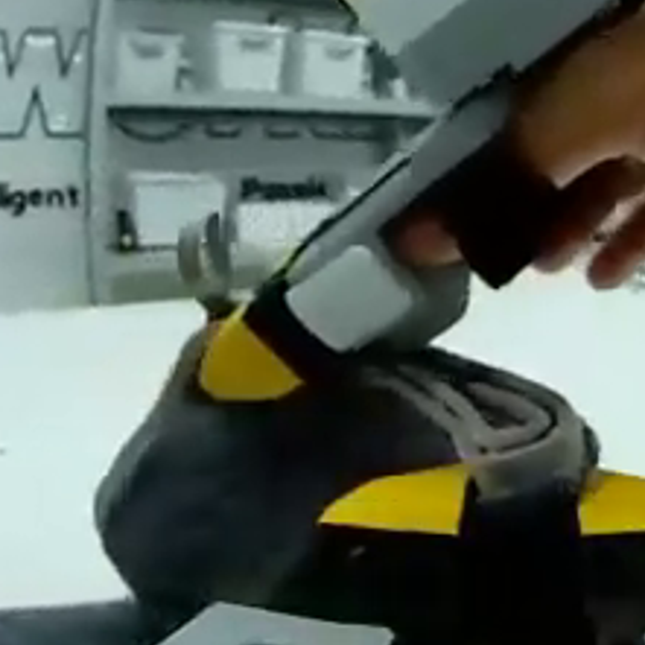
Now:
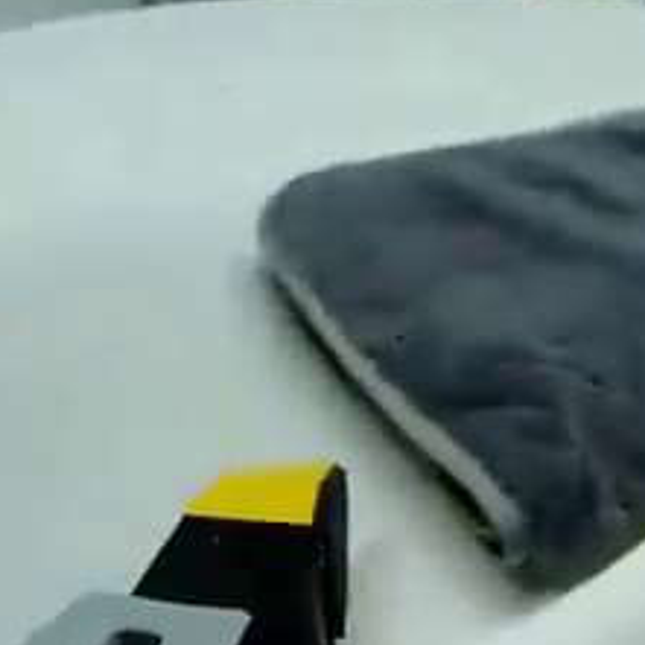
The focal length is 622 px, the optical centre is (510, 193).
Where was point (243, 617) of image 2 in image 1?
on the gripper
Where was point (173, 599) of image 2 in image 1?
on the gripper
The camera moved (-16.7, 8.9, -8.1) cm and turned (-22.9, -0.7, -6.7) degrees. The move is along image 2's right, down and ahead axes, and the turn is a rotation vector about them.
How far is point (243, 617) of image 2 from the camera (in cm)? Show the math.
Same point in image 1: it moves with the camera, so can't triangulate
Depth by eye ≈ 6.1 cm
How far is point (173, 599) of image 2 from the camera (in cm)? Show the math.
Same point in image 1: it moves with the camera, so can't triangulate
Depth by eye ≈ 6.1 cm
